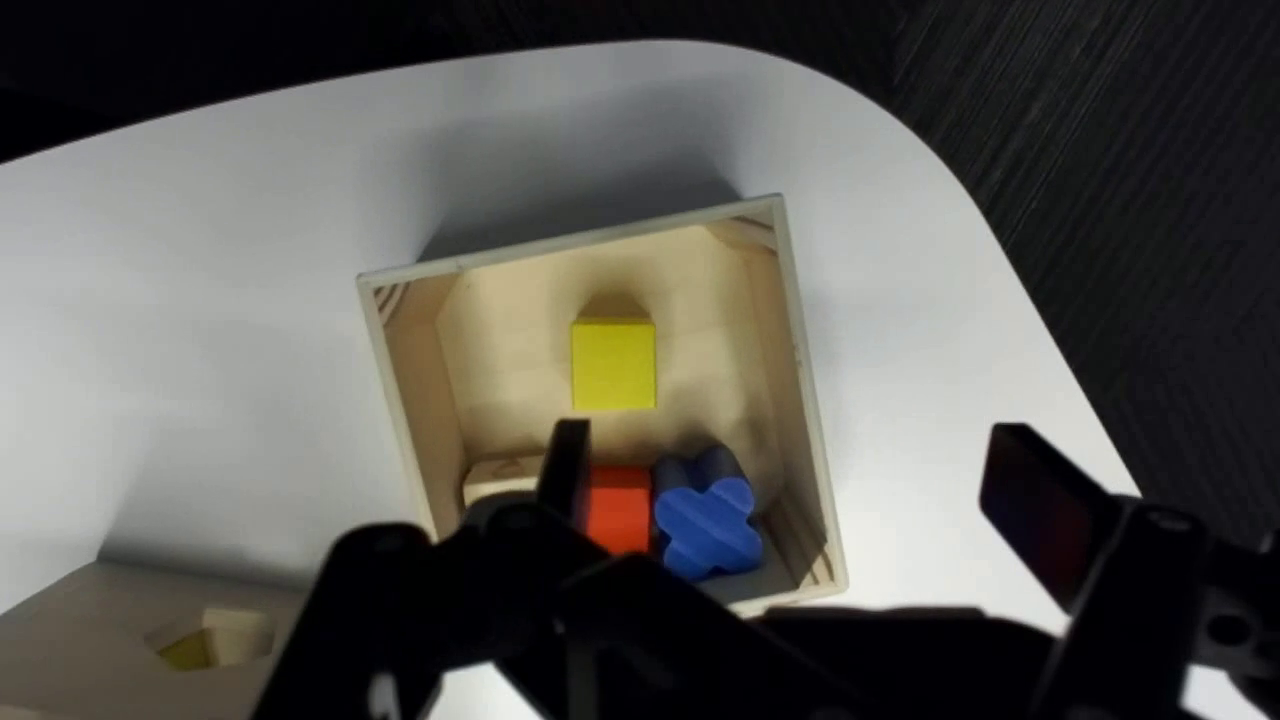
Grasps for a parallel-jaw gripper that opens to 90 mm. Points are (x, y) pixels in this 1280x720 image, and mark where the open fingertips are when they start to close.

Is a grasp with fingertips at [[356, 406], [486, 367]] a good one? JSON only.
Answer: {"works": true}

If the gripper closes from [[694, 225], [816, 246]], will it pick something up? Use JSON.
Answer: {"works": false, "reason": "finger_hits_object"}

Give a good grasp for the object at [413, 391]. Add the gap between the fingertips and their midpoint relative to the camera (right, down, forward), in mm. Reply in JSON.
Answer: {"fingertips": [[749, 391], [825, 377]], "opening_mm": 28, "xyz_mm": [51, 8, 262]}

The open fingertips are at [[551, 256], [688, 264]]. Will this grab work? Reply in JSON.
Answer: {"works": false, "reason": "misses"}

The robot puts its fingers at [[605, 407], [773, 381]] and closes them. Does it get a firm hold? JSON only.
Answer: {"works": false, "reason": "finger_hits_object"}

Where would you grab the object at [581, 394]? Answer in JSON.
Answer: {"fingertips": [[547, 350], [681, 358]]}

